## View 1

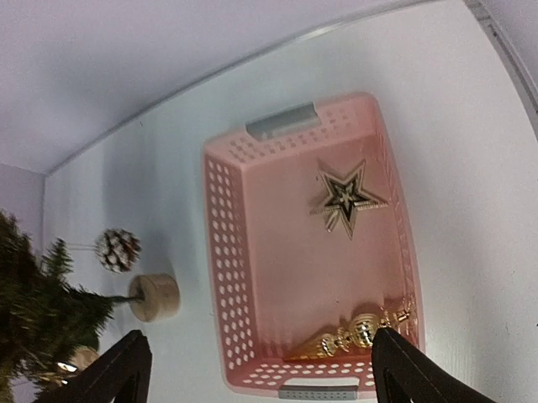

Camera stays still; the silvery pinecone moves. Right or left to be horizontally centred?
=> right
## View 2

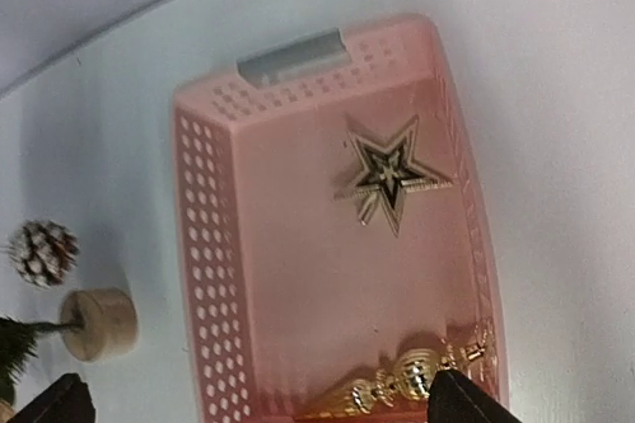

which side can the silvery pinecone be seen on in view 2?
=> left
